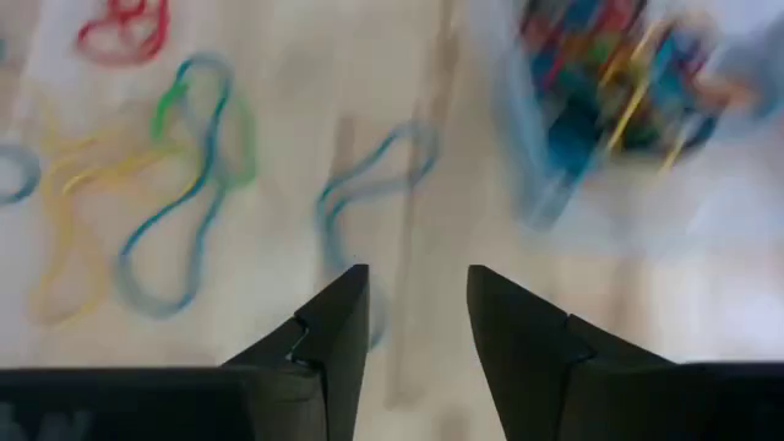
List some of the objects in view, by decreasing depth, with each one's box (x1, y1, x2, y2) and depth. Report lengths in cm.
1. clear plastic container: [469, 0, 784, 254], 23.8 cm
2. green rubber band: [149, 82, 257, 190], 21.8 cm
3. blue rubber band: [316, 121, 440, 349], 21.3 cm
4. blue rubber band: [0, 143, 42, 206], 21.0 cm
5. yellow rubber band: [29, 130, 184, 326], 20.5 cm
6. blue rubber band: [116, 54, 233, 318], 20.2 cm
7. yellow rubber band: [605, 76, 649, 154], 20.2 cm

